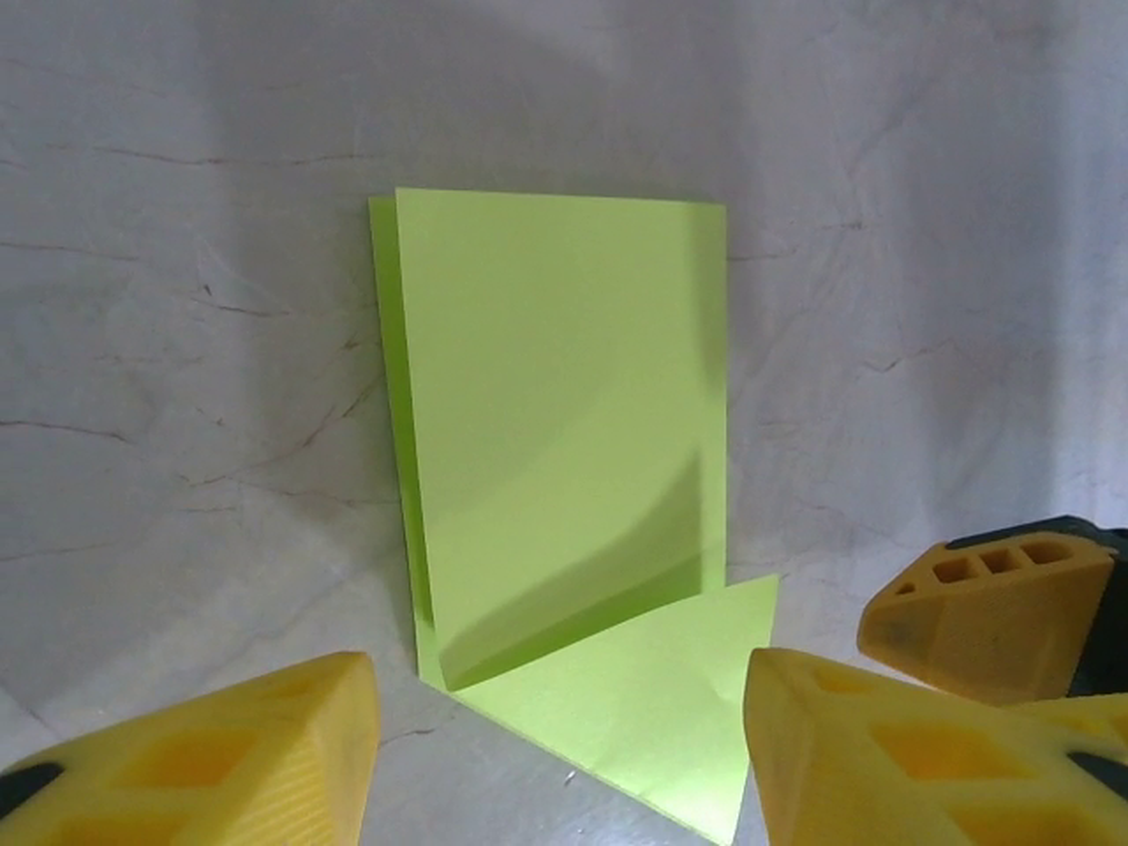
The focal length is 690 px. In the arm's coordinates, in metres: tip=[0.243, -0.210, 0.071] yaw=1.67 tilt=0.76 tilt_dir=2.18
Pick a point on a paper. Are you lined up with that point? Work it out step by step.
Paper: at (554, 325)
Going straight down, the gripper lands at: (381, 584)
Error right in the picture ≈ 0.037 m
Error up in the picture ≈ 0.050 m
Picture right, in the arm's axes = (cos(yaw), sin(yaw)) = (cos(1.67), sin(1.67)) = (-0.099, 0.995)
Picture up, in the arm's axes = (-sin(yaw), cos(yaw)) = (-0.995, -0.099)
Move = error right × picture right + error up × picture up = 0.037 × (-0.099, 0.995) + 0.050 × (-0.995, -0.099) = (-0.053, 0.032) m
New position = tip + move = (0.243, -0.210) + (-0.053, 0.032) = (0.190, -0.178) m
Length of the move = √((-0.053)² + 0.032²) = 0.062 m
Lined up (within 0.02 m)? 0.062 ≥ 0.02, so no
